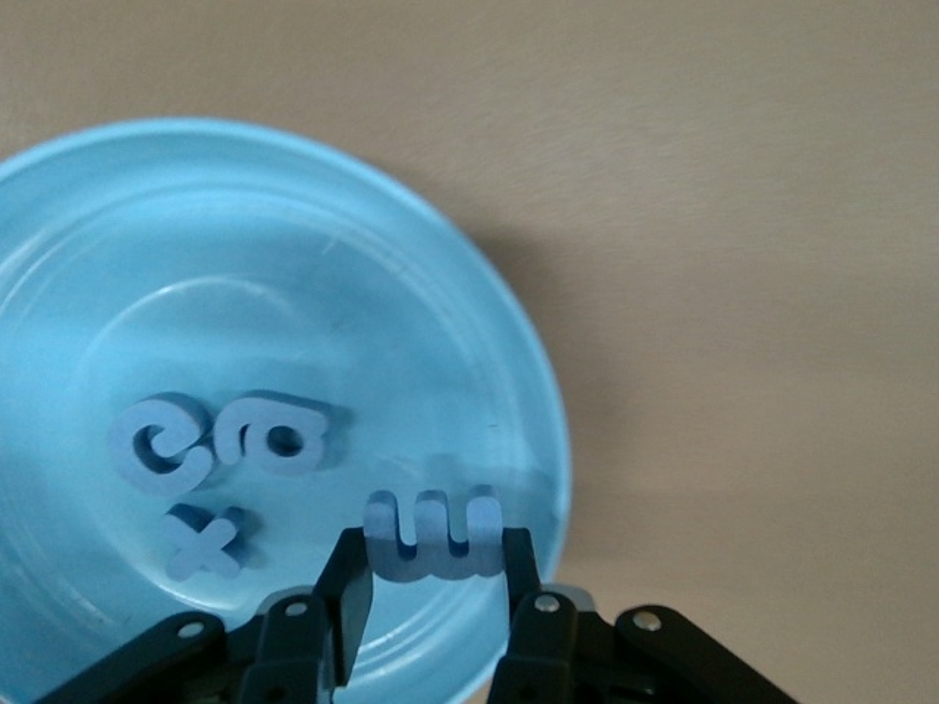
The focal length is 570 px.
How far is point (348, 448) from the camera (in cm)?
18.0
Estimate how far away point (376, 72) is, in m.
0.16
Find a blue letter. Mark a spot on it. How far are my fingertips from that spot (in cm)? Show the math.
Where the fingertips would meet: at (435, 561), depth ≈ 16.4 cm
Blue letter: at (436, 533), depth ≈ 14.6 cm
Forward = object depth - fingertip depth = 14.6 - 16.4 = -1.8 cm
Right of the fingertips ≈ 0.1 cm
Down from the fingertips ≈ -1.4 cm
Total distance = √(forward² + right² + down²) = √((-1.8)² + 0.1² + (-1.4)²) = 2.3 cm
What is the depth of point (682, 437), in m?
0.18
